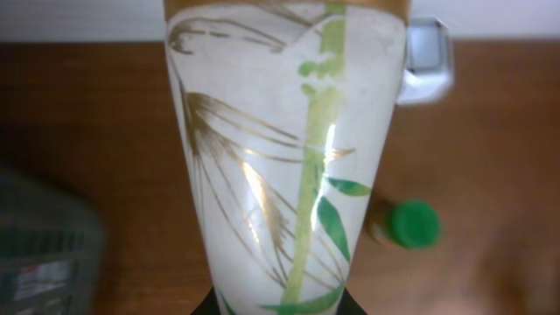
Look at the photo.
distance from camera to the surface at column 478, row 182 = 49.8cm
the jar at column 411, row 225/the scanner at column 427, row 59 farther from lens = the scanner
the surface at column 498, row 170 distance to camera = 50.8cm
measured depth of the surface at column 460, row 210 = 48.0cm
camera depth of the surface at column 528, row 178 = 50.9cm
